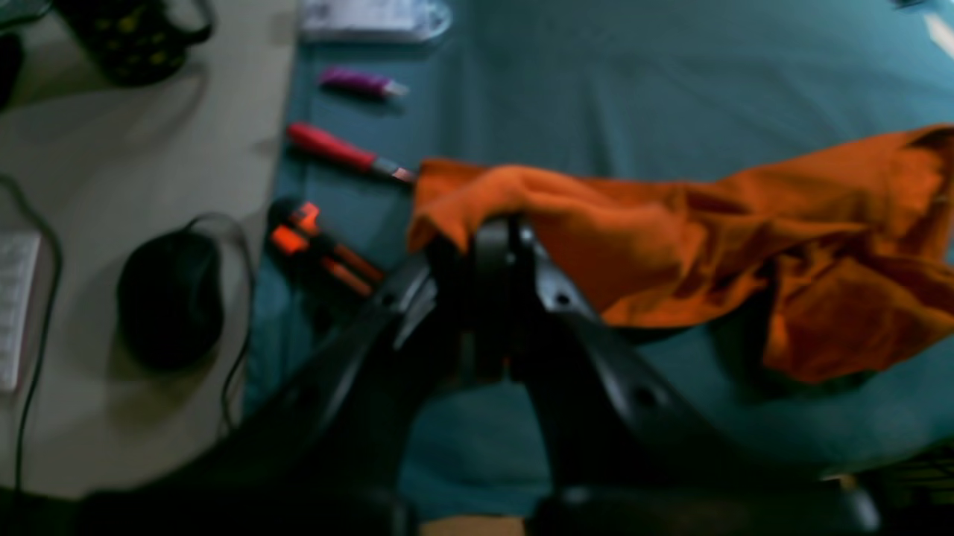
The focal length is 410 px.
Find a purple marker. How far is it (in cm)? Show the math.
Pixel: (343, 79)
Edge pixels: (321, 74), (407, 92)
Size in pixels = sqrt((407 - 321)^2 + (92 - 74)^2) = 88 px
Actual size ≈ 8.4 cm
Depth = focal length * actual size / size in pixels = 410 * 8.4 / 88 = 39.1 cm
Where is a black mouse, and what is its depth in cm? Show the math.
Pixel: (170, 287)
Edge pixels: (166, 234), (174, 369)
Size in pixels = sqrt((174 - 166)^2 + (369 - 234)^2) = 135 px
Actual size ≈ 9.9 cm
Depth = focal length * actual size / size in pixels = 410 * 9.9 / 135 = 30.1 cm
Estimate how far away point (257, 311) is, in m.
0.301
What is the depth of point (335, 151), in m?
0.354
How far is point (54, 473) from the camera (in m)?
0.268
